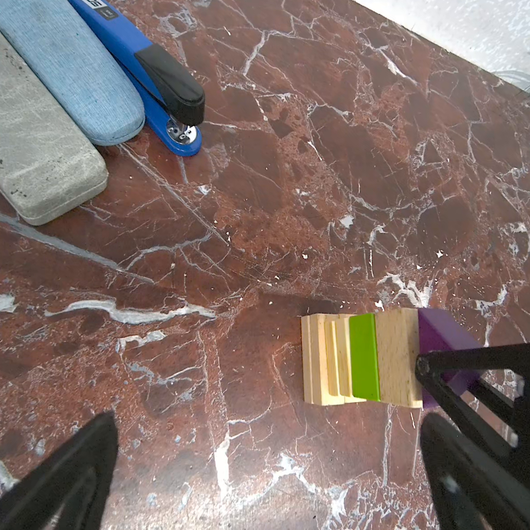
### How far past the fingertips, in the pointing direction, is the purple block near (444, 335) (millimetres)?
92 mm

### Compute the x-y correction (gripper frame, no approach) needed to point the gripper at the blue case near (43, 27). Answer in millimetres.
left 176 mm, up 136 mm

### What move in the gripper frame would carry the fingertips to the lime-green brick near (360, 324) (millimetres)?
right 75 mm, down 65 mm, forward 135 mm

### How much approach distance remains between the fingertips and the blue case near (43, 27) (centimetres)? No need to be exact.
23 cm

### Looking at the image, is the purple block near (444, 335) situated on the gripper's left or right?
right

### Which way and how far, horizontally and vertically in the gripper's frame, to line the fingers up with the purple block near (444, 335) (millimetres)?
right 114 mm, down 40 mm

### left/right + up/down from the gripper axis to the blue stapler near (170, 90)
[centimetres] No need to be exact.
left 8 cm, up 9 cm

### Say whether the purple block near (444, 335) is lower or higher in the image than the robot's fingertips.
higher

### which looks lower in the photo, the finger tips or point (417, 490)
point (417, 490)

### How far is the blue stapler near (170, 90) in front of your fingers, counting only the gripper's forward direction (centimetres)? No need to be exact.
22 cm

